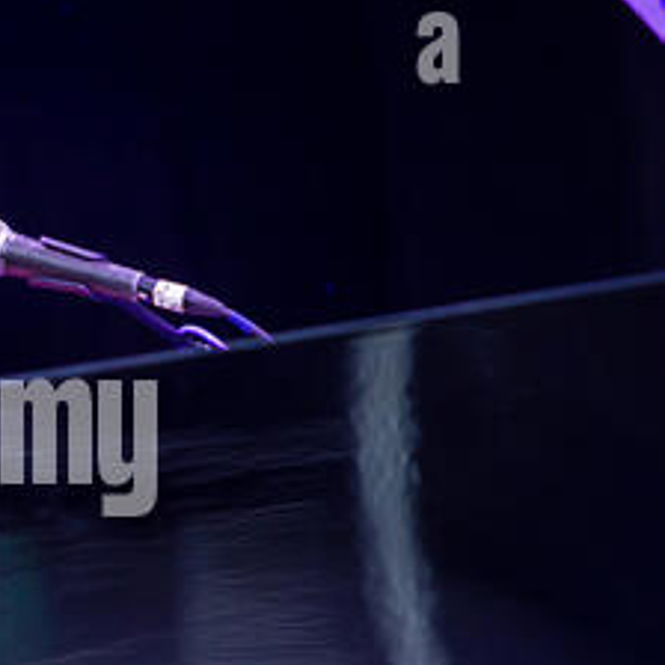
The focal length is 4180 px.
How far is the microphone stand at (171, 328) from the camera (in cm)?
301.8
